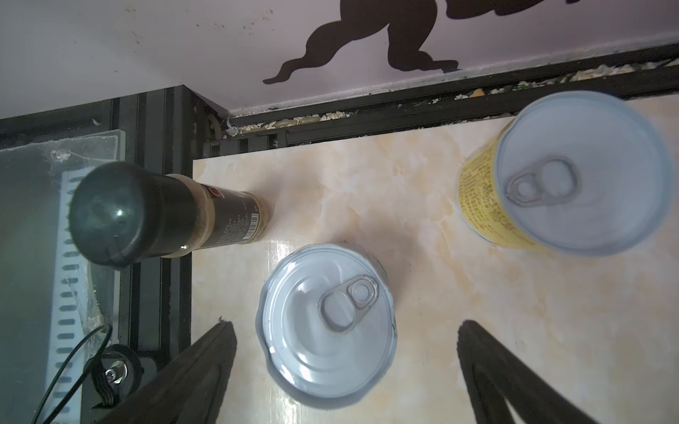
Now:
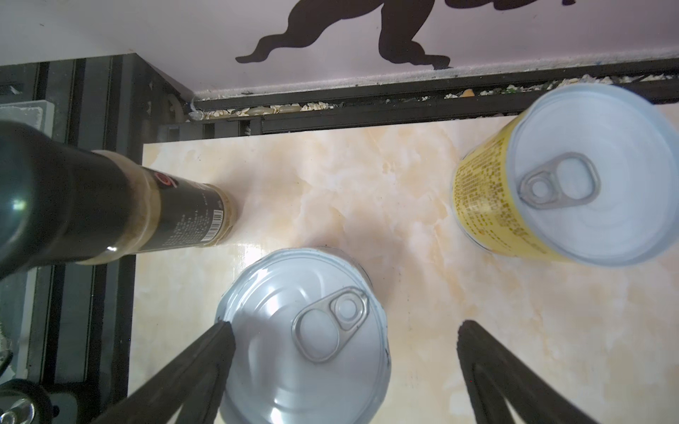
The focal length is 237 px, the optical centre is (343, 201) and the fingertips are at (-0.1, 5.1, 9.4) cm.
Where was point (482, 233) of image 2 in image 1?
[482, 228]
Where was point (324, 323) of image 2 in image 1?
[343, 303]
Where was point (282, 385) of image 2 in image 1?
[309, 350]
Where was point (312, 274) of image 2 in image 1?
[333, 265]
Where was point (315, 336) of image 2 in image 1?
[336, 313]
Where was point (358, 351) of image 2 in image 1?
[370, 325]
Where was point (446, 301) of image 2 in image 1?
[453, 289]
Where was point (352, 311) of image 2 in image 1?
[365, 293]
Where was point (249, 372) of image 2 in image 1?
[285, 340]
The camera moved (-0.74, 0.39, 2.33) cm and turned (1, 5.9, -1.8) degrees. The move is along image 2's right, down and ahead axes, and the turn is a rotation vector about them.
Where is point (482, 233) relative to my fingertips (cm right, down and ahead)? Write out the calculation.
In image 1: (482, 228)
Lens distortion: small
With the camera's turn undone = (482, 228) rotated by (-1, -5.9, 1.8) degrees = (450, 234)
Disparity in x = 450 - 482 = -32 px
Pixels from centre = 450 - 343 = 107 px
Depth = (focal length * move right - pixels from centre * move ahead) / disparity = (237 * (-0.74) - 107 * 2.33) / (-32) = (-175.38 - 249.31) / (-32) = -424.69 / (-32) = 13.3 cm
Right of the camera = (x - centre x) * depth / focal length = (482 - 343) * 13.3 / 237 = 7.8 cm
Down from the camera = (y - centre y) * depth / focal length = (233 - 201) * 13.3 / 237 = 1.8 cm
Offset = (right, down, depth) - fingertips = (7.8, 1.8, 13.3) - (-0.1, 5.1, 9.4) = (7.9, -3.3, 3.9) cm
Between the fingers? no
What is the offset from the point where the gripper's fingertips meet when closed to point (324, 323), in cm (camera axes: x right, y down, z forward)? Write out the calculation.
In image 1: (343, 303)
Lens distortion: small
With the camera's turn undone = (343, 303) rotated by (-1, -5.9, 1.8) degrees = (315, 308)
Disparity in y = 308 - 323 = -15 px
Pixels from centre = 308 - 201 = 107 px
Depth = (focal length * move down - pixels from centre * move ahead) / disparity = (237 * 0.39 - 107 * 2.33) / (-15) = (92.43 - 249.31) / (-15) = -156.88 / (-15) = 10.5 cm
Right of the camera ≈ -0.8 cm
Down from the camera ≈ 5.0 cm
Offset = (right, down, depth) - fingertips = (-0.8, 5.0, 10.5) - (-0.1, 5.1, 9.4) = (-0.7, -0.1, 1.1) cm
Between the fingers? maybe
